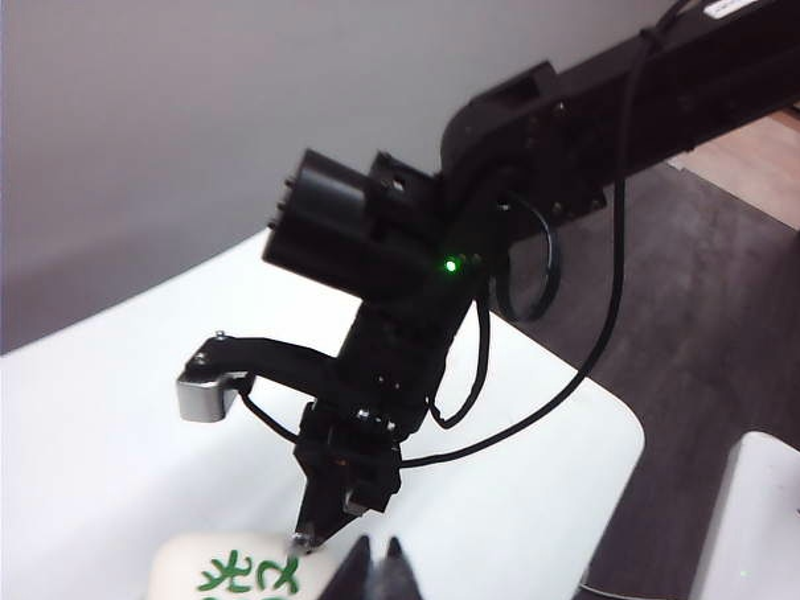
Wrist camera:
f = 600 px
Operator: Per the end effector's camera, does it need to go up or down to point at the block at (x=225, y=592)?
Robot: Down in the wrist-cam view.
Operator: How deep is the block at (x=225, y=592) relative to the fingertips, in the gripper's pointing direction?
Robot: 18.2 cm in the pointing direction.
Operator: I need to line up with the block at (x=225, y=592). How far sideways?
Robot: Around 12.3 cm to the left.
